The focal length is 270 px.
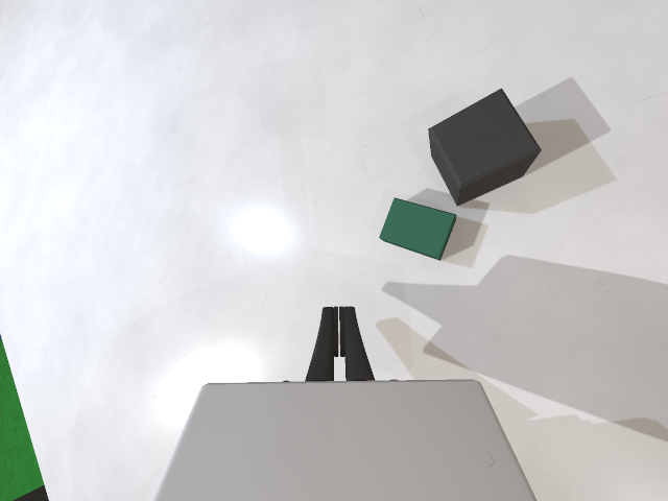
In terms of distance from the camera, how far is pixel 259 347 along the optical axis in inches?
7.03

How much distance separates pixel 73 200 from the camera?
283 millimetres

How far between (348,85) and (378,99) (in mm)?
25

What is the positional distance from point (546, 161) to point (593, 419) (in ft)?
0.37

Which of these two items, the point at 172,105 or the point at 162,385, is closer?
the point at 162,385

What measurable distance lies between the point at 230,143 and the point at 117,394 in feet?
0.73

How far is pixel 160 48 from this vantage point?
255 mm

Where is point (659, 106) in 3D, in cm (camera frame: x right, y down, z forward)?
(13.9, -6.1, 11.6)

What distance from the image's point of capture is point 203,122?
0.729ft

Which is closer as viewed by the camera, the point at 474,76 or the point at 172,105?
the point at 474,76

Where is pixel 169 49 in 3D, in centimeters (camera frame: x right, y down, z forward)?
(-15.0, -18.4, 25.0)

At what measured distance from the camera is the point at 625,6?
4.91 inches

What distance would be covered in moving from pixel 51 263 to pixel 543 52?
0.44m

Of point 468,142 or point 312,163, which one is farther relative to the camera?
point 312,163

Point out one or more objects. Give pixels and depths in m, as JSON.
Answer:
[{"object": "block", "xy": [418, 228], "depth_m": 0.134}]

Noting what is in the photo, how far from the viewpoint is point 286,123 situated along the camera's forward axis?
7.49 inches

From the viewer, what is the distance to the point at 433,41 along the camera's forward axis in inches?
6.18

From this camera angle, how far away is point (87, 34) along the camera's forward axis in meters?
0.31
